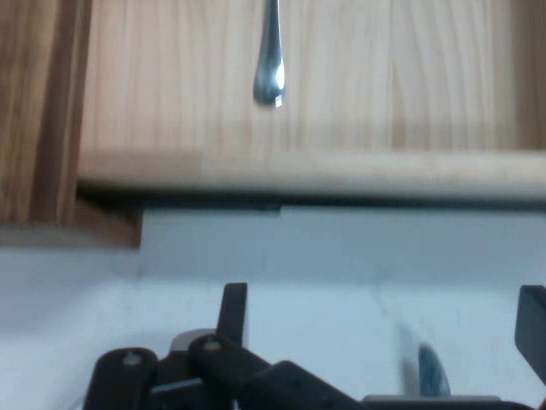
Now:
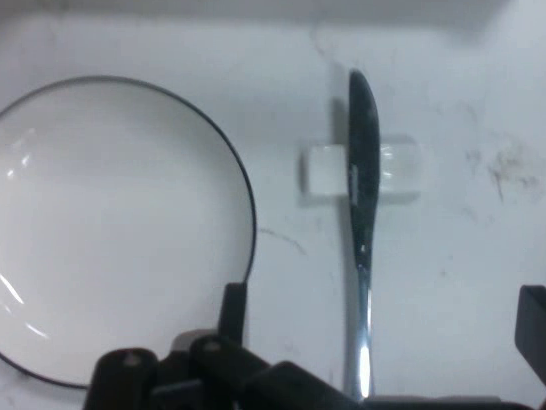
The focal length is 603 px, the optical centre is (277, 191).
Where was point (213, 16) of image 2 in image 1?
[280, 279]
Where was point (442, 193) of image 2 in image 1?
out of view
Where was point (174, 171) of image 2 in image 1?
out of view
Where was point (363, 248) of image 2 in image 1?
out of view
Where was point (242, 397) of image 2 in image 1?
on the gripper
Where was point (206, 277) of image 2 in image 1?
out of view
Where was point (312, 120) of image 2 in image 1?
[381, 384]
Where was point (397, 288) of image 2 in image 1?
out of view
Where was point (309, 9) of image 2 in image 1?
[372, 270]
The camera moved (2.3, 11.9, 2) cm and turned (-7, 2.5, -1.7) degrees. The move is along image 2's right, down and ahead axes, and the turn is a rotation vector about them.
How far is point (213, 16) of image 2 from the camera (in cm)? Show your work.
Match in image 1: (280, 279)
Lens distortion: small
With the camera's turn undone = (280, 279) rotated by (7, -2.5, 1.7) degrees = (252, 204)
Parallax in y = 204 - 16 = 188 px
Pixels from centre = 204 - 191 = 13 px
Depth = (focal length × move down - pixels from centre × move ahead) / parallax = (603 × 11.9 - 13 × 2) / 188 = (7175.7 - 26) / 188 = 7149.7 / 188 = 38.0 cm
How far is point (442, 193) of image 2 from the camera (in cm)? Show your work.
Match in image 1: out of view, so can't triangulate
Estimated depth ≈ 37.0 cm
